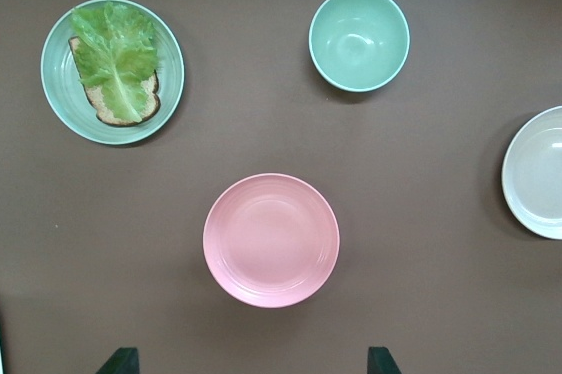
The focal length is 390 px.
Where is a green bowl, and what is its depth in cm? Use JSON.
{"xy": [359, 30], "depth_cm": 54.5}
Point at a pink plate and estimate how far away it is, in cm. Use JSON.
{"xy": [270, 237], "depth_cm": 58.5}
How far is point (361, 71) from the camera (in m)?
0.551
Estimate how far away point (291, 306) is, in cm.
59.8
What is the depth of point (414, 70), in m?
0.566
